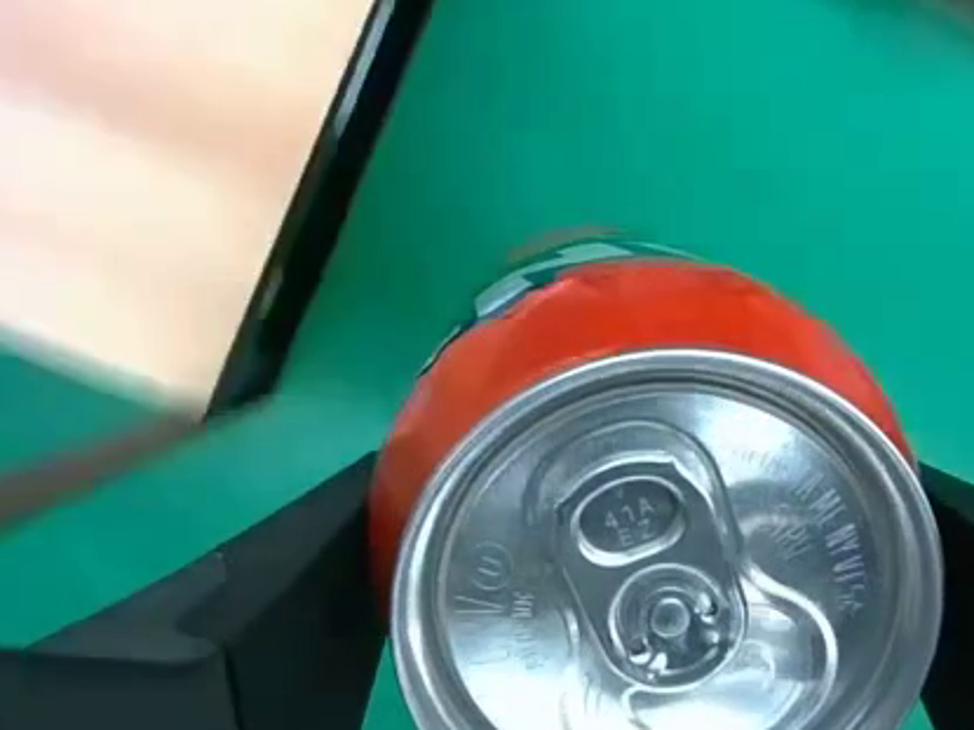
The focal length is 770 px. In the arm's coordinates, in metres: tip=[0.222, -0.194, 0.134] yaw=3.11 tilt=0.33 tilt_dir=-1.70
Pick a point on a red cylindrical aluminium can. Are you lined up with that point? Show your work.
Red cylindrical aluminium can: pixel (641, 496)
Spot straight below the gripper: (651, 495)
Gap right in the picture: about -0.005 m
Gap up in the picture: about 0.007 m
Picture right, in the arm's axes = (cos(yaw), sin(yaw)) = (cos(3.11), sin(3.11)) = (-1.000, 0.032)
Picture up, in the arm's axes = (-sin(yaw), cos(yaw)) = (-0.032, -1.000)
Move = gap right * picture right + gap up * picture up = -0.005 * (-1.000, 0.032) + 0.007 * (-0.032, -1.000) = (0.005, -0.007) m
Target = tip + move = (0.222, -0.194) + (0.005, -0.007) = (0.227, -0.201) m
Length of the move = sqrt(0.005^2 + (-0.007)^2) = 0.009 m
Lined up (within 0.02 m)? 0.009 < 0.02, so yes
